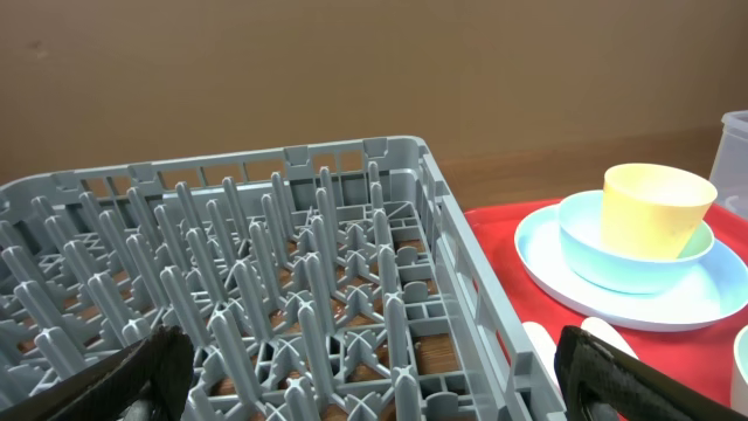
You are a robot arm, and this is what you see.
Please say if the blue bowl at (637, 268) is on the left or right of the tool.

Right

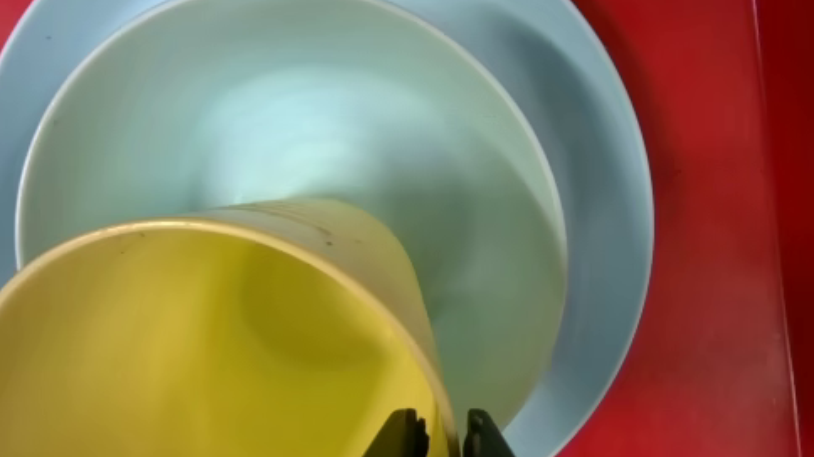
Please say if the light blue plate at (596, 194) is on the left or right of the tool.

Right

